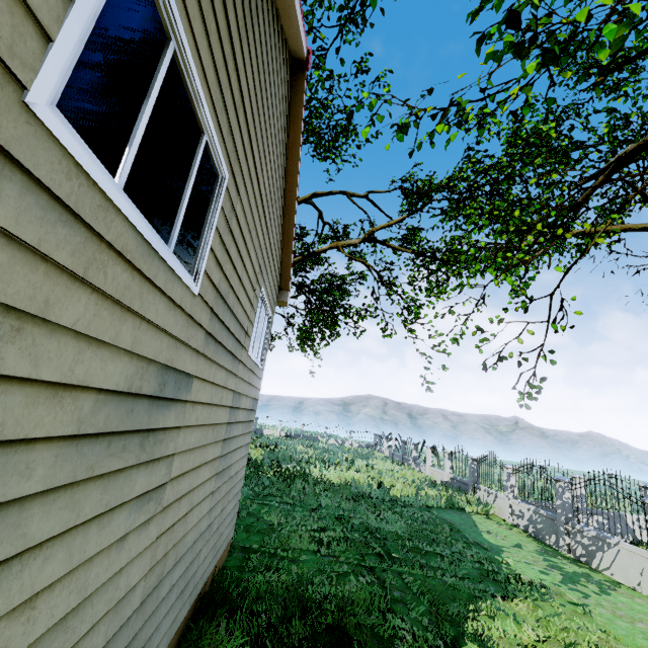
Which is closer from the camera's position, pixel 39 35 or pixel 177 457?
pixel 39 35

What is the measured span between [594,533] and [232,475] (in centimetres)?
1155

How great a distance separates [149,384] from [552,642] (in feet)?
26.1

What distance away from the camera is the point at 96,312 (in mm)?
1742

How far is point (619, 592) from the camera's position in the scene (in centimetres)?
818

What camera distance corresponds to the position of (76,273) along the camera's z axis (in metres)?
1.55

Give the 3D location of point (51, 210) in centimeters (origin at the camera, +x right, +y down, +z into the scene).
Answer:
(-116, -48, 137)

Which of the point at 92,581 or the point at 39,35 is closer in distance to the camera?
the point at 39,35

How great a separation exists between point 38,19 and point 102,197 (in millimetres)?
674

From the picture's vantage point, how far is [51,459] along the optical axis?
1.57 m

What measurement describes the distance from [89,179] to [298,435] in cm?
4240

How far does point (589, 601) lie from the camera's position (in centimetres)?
740

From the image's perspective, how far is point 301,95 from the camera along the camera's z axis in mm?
6336

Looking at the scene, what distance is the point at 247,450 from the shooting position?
760 centimetres

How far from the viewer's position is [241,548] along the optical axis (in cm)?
762

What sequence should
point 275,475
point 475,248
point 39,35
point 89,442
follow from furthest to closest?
point 275,475, point 475,248, point 89,442, point 39,35

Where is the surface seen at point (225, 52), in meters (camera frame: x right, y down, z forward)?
(-0.89, -2.45, 2.91)

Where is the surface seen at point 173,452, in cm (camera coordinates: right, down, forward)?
(-143, 122, 309)

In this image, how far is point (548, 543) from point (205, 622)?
12.9 metres

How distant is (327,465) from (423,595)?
14797 millimetres

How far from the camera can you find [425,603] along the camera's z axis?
6.26 metres

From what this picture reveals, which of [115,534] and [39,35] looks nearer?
[39,35]

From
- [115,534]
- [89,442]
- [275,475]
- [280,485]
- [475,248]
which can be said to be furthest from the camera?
[275,475]
